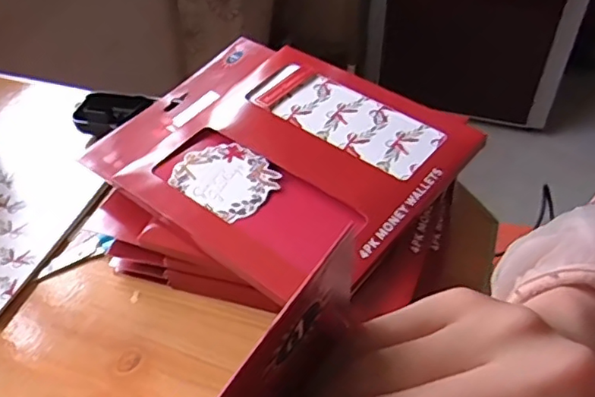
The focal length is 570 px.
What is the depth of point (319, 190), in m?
0.411
